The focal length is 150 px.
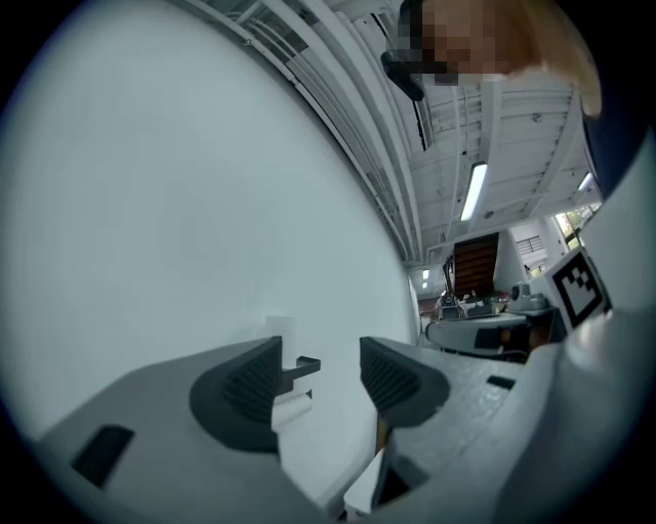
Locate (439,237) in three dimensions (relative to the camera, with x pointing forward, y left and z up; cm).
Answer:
(301.2, -250.3, 56.4)

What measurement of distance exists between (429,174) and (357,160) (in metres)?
1.247

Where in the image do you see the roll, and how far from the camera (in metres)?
(274, 331), 0.274 metres

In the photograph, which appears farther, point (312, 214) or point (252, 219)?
point (312, 214)

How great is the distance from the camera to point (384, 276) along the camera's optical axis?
1506mm

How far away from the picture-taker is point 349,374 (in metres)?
0.571

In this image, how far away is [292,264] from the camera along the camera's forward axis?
44.6cm

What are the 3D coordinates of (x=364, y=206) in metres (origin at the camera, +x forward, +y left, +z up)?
(1.419, -0.354, 0.549)

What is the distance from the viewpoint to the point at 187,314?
198mm

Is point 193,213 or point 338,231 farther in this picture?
point 338,231

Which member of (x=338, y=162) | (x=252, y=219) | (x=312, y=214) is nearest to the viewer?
(x=252, y=219)

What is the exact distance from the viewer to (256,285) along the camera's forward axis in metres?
0.332

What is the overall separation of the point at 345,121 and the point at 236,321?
4.699 ft

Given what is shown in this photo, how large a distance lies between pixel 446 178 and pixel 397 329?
2129 mm

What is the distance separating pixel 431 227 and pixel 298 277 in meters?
3.200

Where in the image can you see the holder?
(304,365)

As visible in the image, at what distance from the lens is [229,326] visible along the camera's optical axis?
256 millimetres

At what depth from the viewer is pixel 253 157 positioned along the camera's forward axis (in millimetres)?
385

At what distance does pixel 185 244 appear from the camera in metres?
0.217
